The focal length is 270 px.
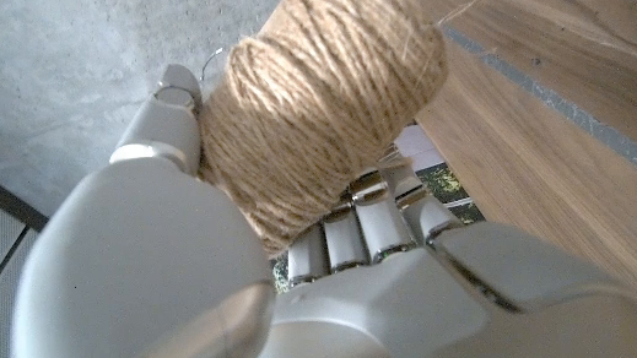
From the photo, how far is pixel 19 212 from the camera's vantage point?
105.5 centimetres

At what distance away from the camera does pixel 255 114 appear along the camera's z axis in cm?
8.8

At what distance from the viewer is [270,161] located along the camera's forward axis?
0.297 feet

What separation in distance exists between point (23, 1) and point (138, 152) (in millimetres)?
1087

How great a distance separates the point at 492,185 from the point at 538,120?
0.513 ft

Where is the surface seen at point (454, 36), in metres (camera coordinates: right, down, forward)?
(0.246, -0.238, 0.535)

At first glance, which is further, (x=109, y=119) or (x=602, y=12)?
(x=109, y=119)

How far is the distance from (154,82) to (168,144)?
3.355 feet

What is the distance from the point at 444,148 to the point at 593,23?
0.38 metres

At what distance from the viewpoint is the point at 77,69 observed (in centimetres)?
84.0

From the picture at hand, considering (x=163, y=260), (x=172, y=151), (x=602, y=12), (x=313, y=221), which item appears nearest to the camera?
(x=163, y=260)

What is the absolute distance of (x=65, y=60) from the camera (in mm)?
818

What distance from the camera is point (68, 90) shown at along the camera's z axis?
870 millimetres

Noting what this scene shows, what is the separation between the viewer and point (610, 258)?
335 millimetres

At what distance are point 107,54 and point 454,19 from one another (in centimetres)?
95.8

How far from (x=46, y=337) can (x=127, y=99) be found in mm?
1126

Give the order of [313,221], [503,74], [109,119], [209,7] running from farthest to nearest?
[109,119] → [209,7] → [503,74] → [313,221]

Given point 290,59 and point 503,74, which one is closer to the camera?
point 290,59

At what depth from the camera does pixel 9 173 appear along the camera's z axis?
1.00 metres

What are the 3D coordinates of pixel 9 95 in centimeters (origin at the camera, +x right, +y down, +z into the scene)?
(-101.5, -25.3, 84.4)

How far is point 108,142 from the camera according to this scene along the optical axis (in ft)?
3.31

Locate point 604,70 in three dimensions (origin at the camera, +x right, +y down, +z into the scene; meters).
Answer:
(0.286, -0.099, 0.303)

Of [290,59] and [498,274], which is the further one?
[290,59]
